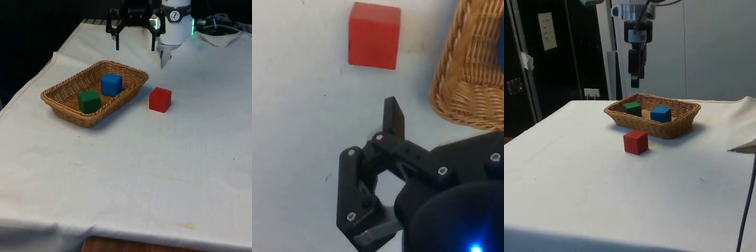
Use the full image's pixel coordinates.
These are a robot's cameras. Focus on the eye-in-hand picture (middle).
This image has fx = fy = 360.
1. Measure the straight-line distance from the red block at (374, 35) to the wicker basket at (455, 73). No need to be exact.
10 centimetres
2. What distance separates the red block at (374, 35) from the camera? No need to be exact.
36 centimetres
3. For a two-finger grasp, how wide is the red block at (374, 35)? No need to be exact.
5 centimetres
